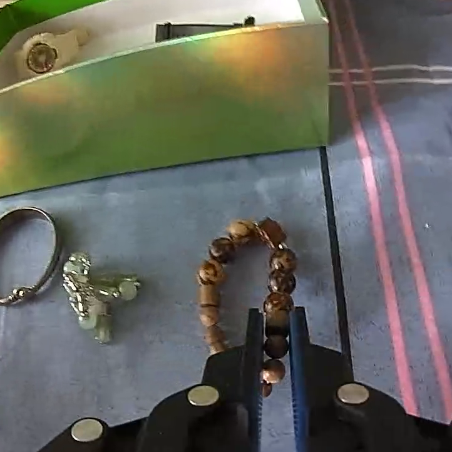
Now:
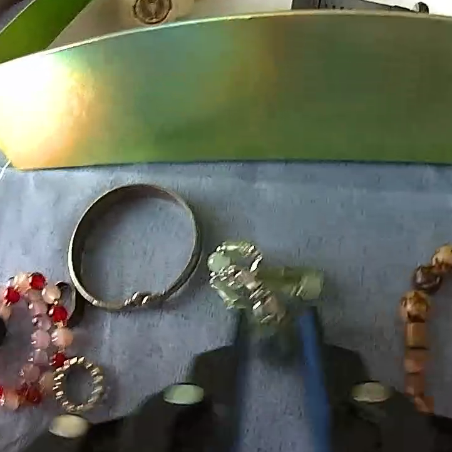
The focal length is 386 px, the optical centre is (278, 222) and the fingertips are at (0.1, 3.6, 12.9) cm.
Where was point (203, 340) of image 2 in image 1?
[64, 320]
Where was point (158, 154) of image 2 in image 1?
[41, 182]
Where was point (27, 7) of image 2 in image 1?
out of view
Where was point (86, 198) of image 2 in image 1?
out of view
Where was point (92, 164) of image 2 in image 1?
out of view
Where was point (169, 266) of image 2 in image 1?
[42, 267]
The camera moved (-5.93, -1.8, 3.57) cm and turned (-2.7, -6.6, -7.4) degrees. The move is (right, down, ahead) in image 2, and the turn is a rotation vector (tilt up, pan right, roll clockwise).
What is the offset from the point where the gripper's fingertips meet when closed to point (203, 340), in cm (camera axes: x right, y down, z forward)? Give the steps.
In image 1: (64, 320)
Lens distortion: too large to triangulate
Depth ≈ 13.2 cm
Right of the camera ≈ -2.7 cm
Down from the camera ≈ 4.3 cm
From the fingertips = (right, down, depth) − fingertips = (-2.7, 4.3, 13.2) − (0.1, 3.6, 12.9) = (-2.8, 0.7, 0.3) cm
Is that point where the fingertips would close? maybe
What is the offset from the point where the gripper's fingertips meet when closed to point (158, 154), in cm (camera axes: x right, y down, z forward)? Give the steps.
In image 1: (41, 182)
Lens distortion: too large to triangulate
Depth ≈ 17.5 cm
Right of the camera ≈ -5.7 cm
Down from the camera ≈ -3.2 cm
From the fingertips = (right, down, depth) − fingertips = (-5.7, -3.2, 17.5) − (0.1, 3.6, 12.9) = (-5.8, -6.8, 4.6) cm
Is that point where the fingertips would close? no
